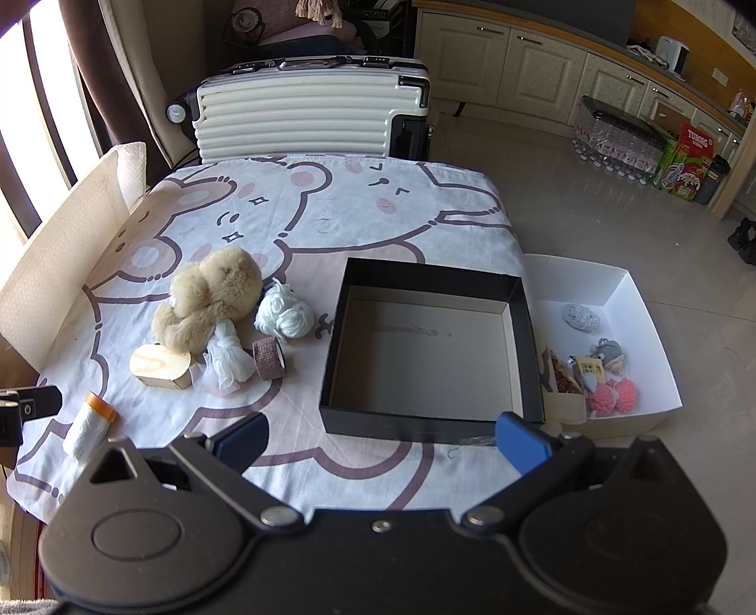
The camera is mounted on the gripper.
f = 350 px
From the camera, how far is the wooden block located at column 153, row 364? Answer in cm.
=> 34.3 cm
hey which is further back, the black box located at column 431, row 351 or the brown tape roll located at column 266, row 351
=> The black box
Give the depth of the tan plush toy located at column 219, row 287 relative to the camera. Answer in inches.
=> 14.1 in
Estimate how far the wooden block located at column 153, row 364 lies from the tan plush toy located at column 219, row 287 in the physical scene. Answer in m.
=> 0.122 m
